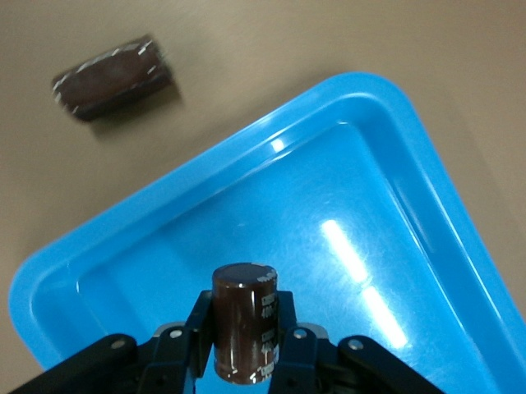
Question: Okay, and how long is the dark brown capacitor seen at (130,71)?
(1) 0.12 metres
(2) 0.25 metres
(3) 0.06 metres
Answer: (3)

Question: how far away is the blue tray seen at (333,192) from the camera in this shot
(1) 0.10 metres
(2) 0.05 metres
(3) 0.45 metres
(4) 0.21 metres
Answer: (4)

Question: Camera-to-dark brown capacitor seen at (130,71) range?
(1) 0.18 metres
(2) 0.08 metres
(3) 0.02 metres
(4) 0.04 metres
Answer: (1)

